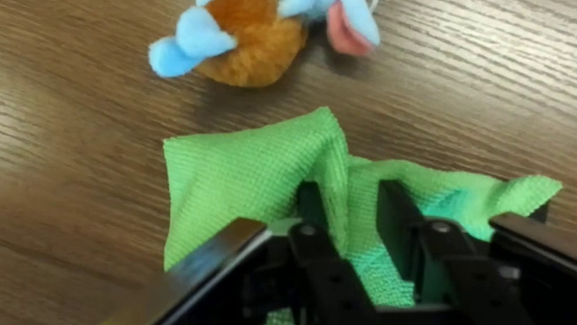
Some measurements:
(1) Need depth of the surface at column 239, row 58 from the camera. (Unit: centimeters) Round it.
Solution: 17 centimeters
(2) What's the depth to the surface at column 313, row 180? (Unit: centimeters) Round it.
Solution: 16 centimeters
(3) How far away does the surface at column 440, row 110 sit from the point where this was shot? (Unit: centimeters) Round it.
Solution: 19 centimeters
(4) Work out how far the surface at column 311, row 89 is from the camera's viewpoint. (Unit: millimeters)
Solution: 198 millimeters
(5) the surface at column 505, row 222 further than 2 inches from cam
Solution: yes
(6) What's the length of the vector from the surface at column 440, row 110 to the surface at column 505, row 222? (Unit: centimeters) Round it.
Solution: 8 centimeters
